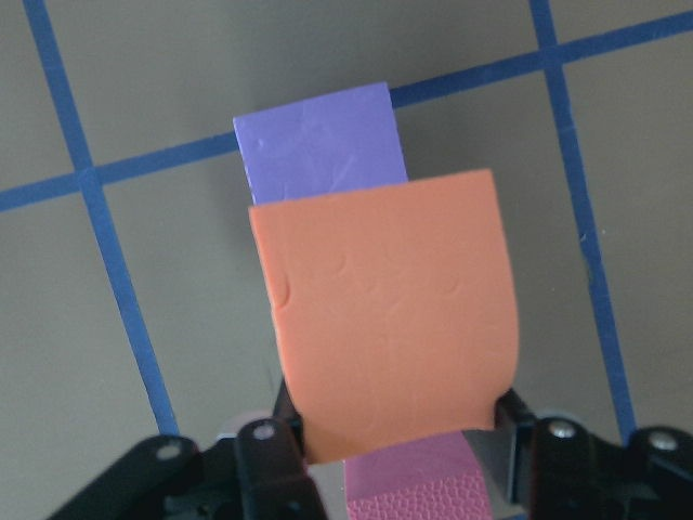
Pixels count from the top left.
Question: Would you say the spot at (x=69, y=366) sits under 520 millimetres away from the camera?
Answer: Yes.

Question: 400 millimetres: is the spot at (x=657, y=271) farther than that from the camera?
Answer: No.

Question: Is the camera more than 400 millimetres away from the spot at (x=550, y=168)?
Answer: No.

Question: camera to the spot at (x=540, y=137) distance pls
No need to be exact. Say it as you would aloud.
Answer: Two hundred fifty-seven millimetres.

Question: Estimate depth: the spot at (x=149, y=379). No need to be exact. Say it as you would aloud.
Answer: Two hundred sixty-three millimetres.

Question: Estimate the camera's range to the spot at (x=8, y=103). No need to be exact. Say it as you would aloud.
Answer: Two hundred forty-four millimetres.

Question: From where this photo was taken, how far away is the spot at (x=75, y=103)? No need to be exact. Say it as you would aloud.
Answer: Two hundred forty-six millimetres.

